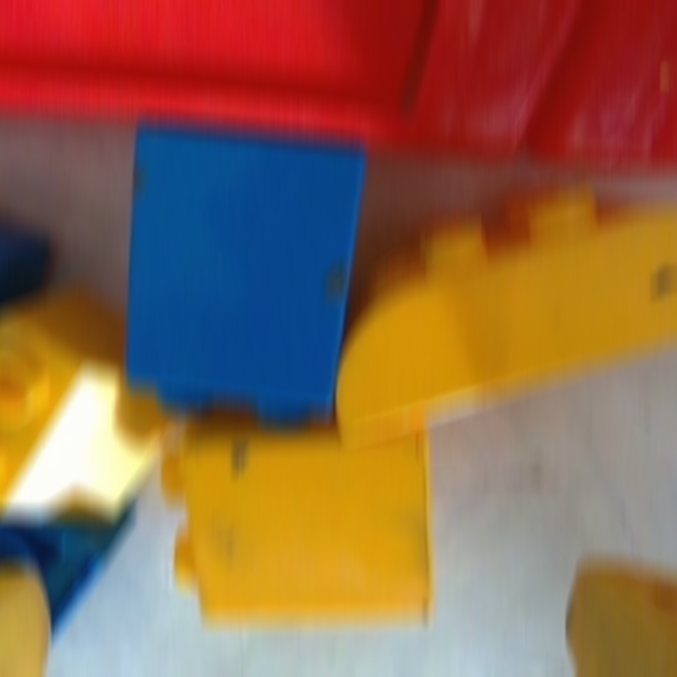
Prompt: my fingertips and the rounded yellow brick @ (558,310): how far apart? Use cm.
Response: roughly 5.4 cm

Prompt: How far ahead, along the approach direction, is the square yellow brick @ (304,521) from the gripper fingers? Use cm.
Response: roughly 1.4 cm

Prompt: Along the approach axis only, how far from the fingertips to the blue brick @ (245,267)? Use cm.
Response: roughly 2.2 cm

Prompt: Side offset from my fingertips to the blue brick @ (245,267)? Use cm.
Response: left by 0.9 cm

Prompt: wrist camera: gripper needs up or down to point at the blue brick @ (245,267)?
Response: up

